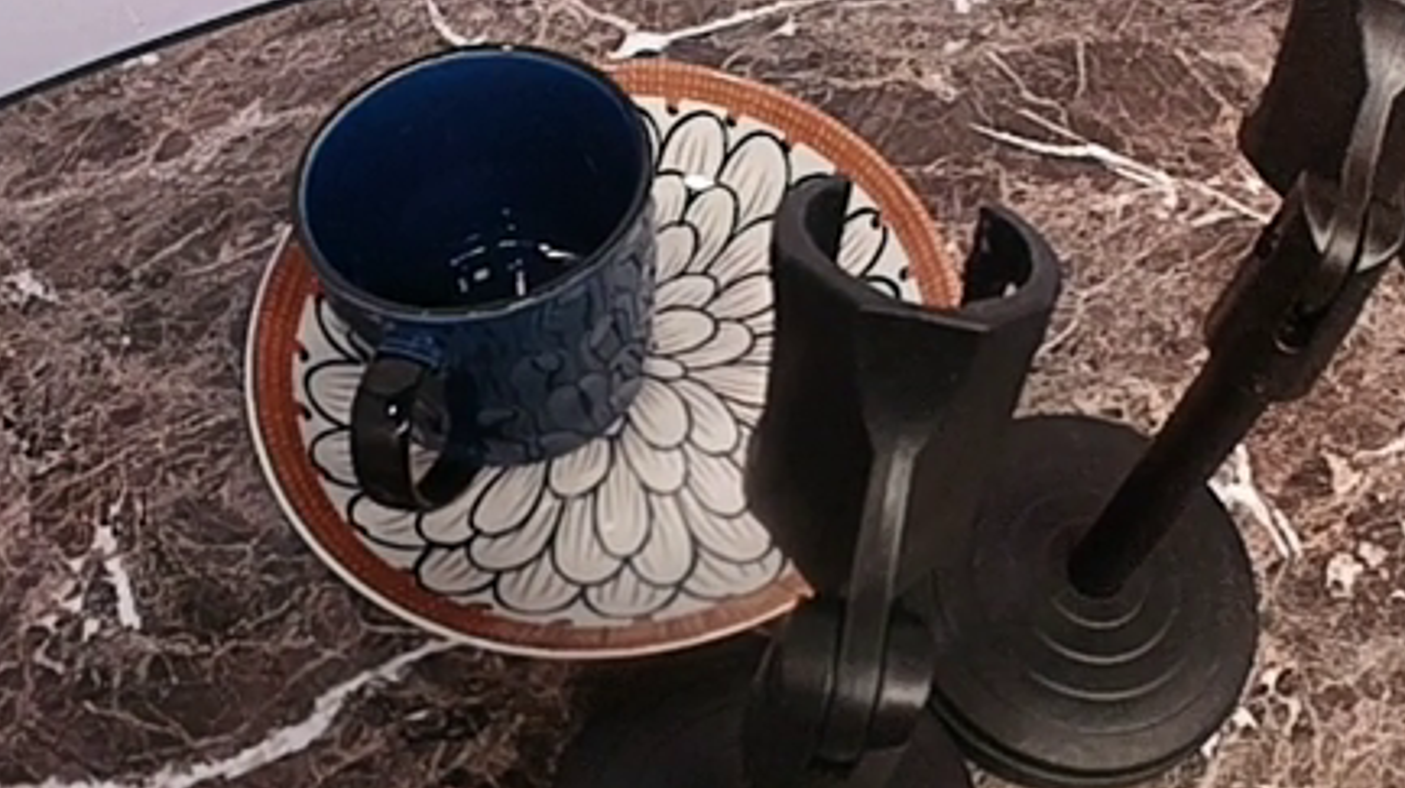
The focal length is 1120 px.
- Estimate the camera's range to the blue cup. Reply in plain English.
- Maybe 0.306 m.
- More than 0.04 m wide: is that true of the blue cup?
- Yep
- Report the depth value at the stand at column 1098, row 617. Reply in plain English.
- Approximately 0.279 m.
- Actual length of the blue cup, please. Reply in plain English.
- Roughly 0.113 m at its longest.
